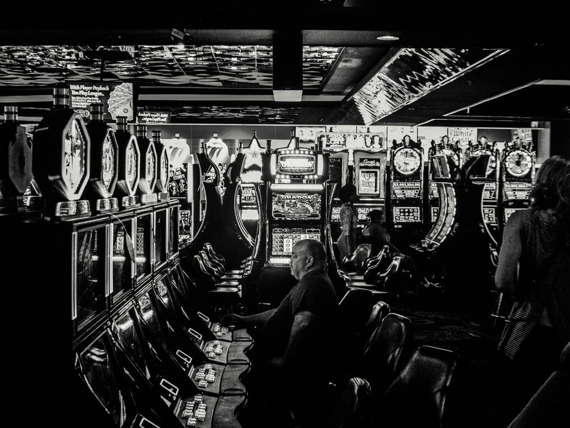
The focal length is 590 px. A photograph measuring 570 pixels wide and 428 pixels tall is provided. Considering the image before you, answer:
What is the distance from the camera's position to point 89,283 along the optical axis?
2.56 meters

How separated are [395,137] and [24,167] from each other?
12625mm

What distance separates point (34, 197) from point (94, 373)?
1332 millimetres

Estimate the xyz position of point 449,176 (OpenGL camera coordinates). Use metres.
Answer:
(2.61, 0.60, -9.45)

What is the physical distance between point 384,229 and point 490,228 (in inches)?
113

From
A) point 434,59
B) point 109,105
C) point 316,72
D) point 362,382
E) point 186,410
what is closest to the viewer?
point 362,382

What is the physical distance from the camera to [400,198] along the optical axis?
1141 centimetres

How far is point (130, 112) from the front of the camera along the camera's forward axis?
687 centimetres

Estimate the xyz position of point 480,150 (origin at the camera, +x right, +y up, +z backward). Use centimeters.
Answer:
(397, 130, -1209)

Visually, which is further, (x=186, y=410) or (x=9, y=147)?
(x=186, y=410)

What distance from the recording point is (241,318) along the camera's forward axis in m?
4.50

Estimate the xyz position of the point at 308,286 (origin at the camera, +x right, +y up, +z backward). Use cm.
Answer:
(14, -43, -352)

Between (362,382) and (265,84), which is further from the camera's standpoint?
(265,84)

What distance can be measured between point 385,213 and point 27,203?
873 centimetres

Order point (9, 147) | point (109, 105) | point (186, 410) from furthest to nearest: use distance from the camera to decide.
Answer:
point (109, 105)
point (186, 410)
point (9, 147)

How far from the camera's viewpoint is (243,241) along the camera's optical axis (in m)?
7.87

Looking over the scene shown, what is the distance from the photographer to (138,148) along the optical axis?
11.9ft

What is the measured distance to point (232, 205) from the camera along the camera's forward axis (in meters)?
7.75

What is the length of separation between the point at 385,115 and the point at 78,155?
7425 millimetres

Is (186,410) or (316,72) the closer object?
(186,410)

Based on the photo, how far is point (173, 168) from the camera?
12156mm

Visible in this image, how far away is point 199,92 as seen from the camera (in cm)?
1095

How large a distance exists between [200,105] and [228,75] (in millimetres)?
1471
